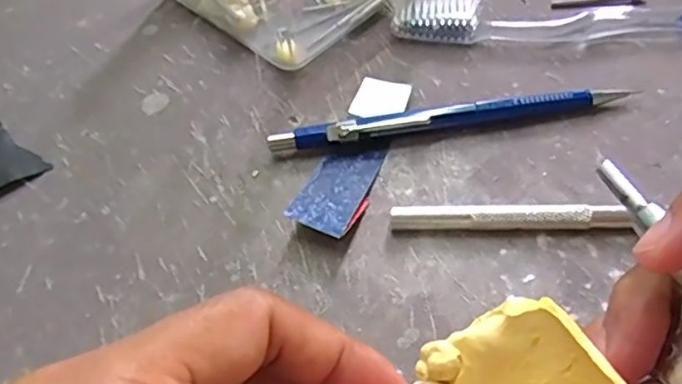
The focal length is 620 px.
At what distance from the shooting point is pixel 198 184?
23.0 cm

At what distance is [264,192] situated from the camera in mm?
225

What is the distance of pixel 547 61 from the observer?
0.828 feet

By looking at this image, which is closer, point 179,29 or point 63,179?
point 63,179

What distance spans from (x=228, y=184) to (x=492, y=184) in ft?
0.310

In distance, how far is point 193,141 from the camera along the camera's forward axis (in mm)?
242

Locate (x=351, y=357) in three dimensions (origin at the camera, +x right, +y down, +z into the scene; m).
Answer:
(0.003, 0.038, 0.141)

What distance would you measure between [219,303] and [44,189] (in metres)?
0.133

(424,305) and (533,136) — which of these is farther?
(533,136)

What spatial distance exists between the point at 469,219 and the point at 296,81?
0.096 metres

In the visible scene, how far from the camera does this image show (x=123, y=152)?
0.242m

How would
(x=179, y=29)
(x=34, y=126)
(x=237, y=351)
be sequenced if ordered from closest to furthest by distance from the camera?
(x=237, y=351), (x=34, y=126), (x=179, y=29)

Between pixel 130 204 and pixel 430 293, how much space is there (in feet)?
0.362

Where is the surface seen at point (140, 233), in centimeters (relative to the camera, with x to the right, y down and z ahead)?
(-6.7, 1.4, 22.0)

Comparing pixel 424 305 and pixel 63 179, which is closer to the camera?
pixel 424 305

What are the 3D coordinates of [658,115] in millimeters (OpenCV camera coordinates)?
(123, -30, 232)

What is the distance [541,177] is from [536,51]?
6.5cm

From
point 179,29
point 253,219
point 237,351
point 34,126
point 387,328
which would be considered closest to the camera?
point 237,351

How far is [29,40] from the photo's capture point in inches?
11.15

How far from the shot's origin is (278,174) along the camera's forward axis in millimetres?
230

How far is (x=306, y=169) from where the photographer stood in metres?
0.229

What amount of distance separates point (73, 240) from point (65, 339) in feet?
0.118

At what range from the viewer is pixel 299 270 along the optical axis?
0.672 feet
